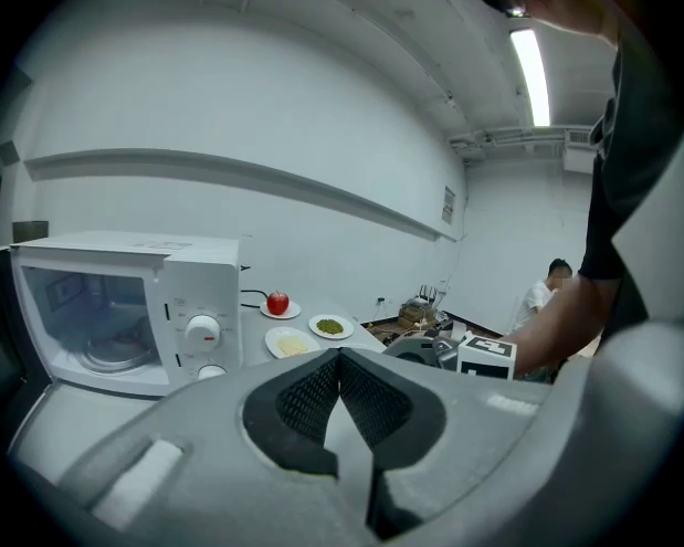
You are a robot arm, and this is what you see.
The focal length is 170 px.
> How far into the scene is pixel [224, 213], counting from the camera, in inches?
40.8 in
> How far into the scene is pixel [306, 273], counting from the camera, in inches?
59.3 in
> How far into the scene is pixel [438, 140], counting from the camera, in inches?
73.3 in
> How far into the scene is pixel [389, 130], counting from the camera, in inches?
55.1 in
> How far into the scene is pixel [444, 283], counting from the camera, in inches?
113.3 in
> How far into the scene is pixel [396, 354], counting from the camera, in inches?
9.0 in
